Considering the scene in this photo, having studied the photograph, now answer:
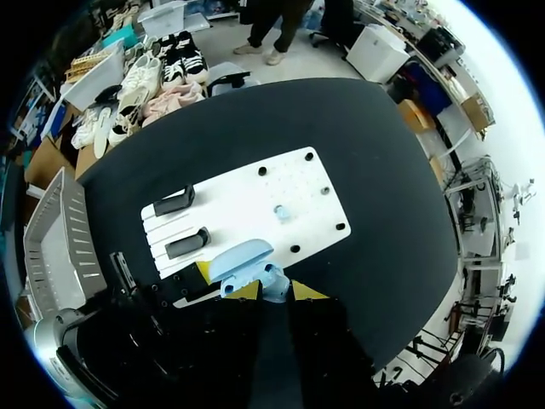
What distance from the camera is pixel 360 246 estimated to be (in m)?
0.28

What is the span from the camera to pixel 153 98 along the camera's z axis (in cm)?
49.1

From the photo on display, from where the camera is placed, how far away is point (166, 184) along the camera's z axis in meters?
0.24

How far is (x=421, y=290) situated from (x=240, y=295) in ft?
1.48

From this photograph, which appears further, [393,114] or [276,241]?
[393,114]

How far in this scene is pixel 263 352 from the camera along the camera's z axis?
8.92 inches

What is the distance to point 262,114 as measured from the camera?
290mm

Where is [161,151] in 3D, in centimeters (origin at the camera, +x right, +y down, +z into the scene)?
(-19.7, -10.7, 24.9)

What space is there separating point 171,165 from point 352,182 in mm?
311

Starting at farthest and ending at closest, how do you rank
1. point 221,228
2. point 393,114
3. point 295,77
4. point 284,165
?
point 295,77 > point 393,114 > point 284,165 > point 221,228

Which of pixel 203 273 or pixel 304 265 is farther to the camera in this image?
pixel 304 265

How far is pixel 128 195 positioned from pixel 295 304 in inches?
12.08

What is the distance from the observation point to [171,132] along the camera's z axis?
257 millimetres

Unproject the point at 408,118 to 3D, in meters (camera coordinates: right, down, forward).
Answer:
(1.440, -1.049, 1.358)

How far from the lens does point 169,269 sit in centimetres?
21.8

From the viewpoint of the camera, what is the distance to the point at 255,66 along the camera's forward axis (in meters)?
1.26

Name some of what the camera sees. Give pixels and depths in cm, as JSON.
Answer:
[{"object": "white board", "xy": [246, 191], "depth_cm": 25.4}]

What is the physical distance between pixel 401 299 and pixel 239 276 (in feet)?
1.22
